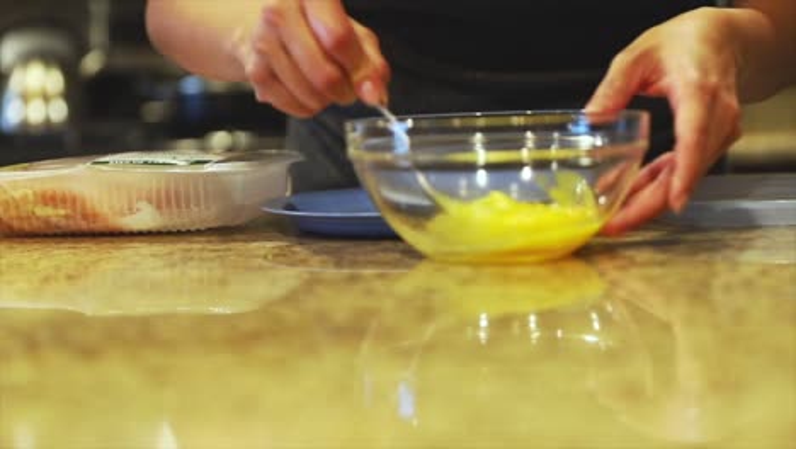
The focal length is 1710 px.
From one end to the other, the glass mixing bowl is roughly 0.2 m.
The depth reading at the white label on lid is 1.4 m.
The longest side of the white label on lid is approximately 0.1 m.
